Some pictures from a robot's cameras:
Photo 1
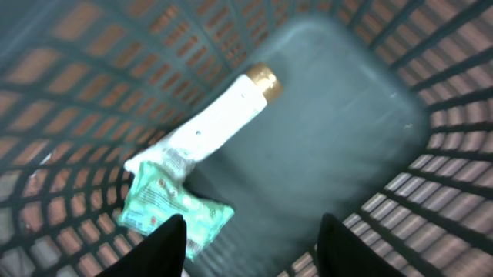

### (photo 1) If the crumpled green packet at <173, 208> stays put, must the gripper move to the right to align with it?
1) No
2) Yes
1

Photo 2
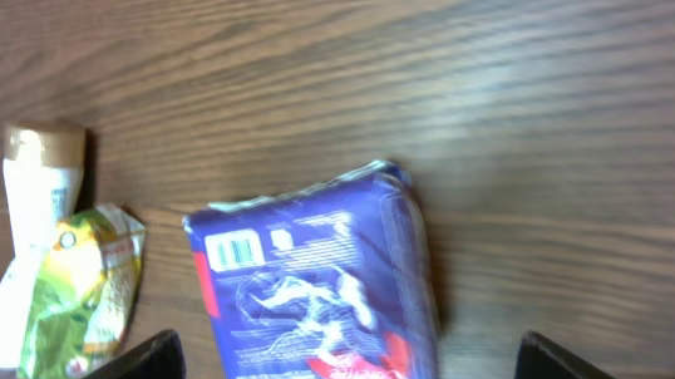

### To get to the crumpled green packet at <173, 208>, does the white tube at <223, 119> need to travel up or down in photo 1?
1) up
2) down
2

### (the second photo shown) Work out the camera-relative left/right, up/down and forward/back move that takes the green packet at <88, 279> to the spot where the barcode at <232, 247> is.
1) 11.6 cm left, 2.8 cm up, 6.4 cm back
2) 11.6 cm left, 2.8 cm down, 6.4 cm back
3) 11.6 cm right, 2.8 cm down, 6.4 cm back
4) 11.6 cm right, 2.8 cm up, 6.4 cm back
4

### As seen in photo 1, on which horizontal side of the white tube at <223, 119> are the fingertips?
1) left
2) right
2

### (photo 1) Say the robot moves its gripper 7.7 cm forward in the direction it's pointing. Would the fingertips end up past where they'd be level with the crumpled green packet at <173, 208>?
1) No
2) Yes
1

